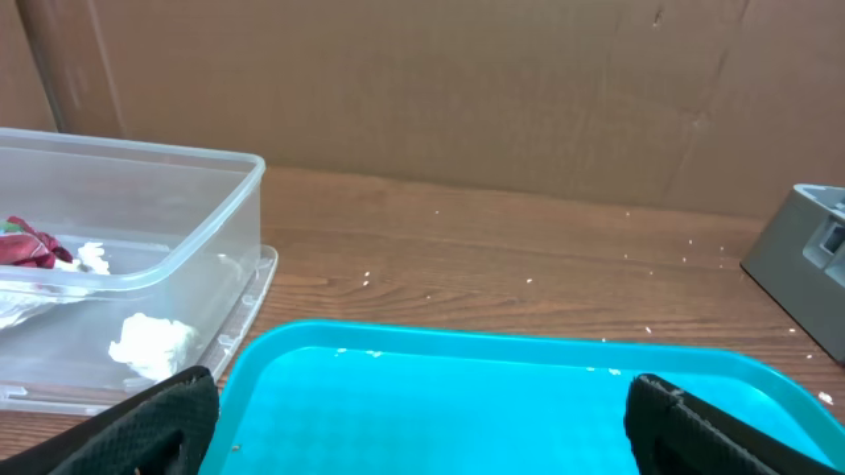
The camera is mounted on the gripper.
(1) Find the left/right offset of the teal tray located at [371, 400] relative to the tips of the gripper.
Solution: Left by 3.4 cm.
(2) Looking at the image, does the white tissue located at [151, 348] sit to the right of the end effector?
Solution: No.
(3) tcp to the white tissue located at [151, 348] along the approach axis, how far
Solution: Approximately 12.3 cm.
(4) how far do I still have to push forward to be even with the teal tray
Solution: Approximately 13.8 cm.
